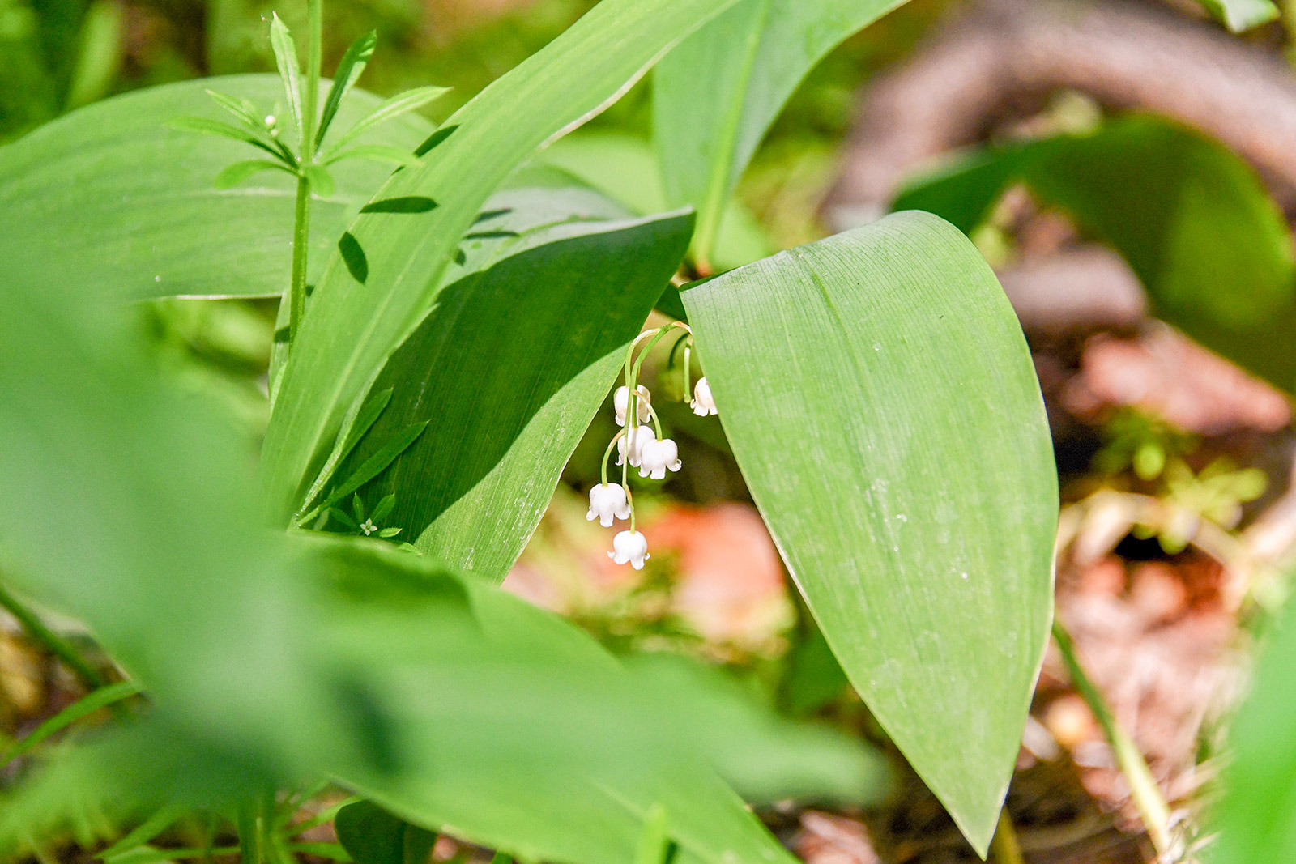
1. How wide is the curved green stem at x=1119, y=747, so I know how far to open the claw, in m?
0.004 metres
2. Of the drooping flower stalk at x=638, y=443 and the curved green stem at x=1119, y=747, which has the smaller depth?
the drooping flower stalk
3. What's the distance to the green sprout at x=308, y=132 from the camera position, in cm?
16.0 centimetres
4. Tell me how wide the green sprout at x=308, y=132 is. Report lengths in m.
0.036 metres
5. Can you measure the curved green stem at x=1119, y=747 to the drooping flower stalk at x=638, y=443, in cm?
13.2 centimetres
